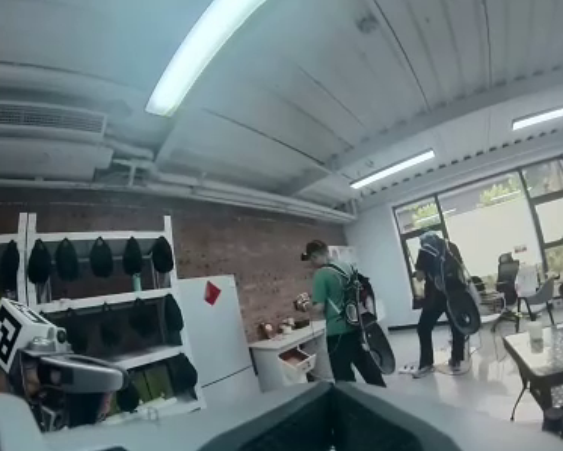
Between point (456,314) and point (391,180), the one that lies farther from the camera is point (391,180).
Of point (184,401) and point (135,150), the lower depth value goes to point (184,401).
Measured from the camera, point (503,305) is 191 centimetres away.
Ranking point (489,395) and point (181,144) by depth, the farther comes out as point (181,144).
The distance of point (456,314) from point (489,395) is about 84 centimetres.
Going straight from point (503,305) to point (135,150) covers 441 centimetres.
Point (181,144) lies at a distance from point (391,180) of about 339 centimetres.
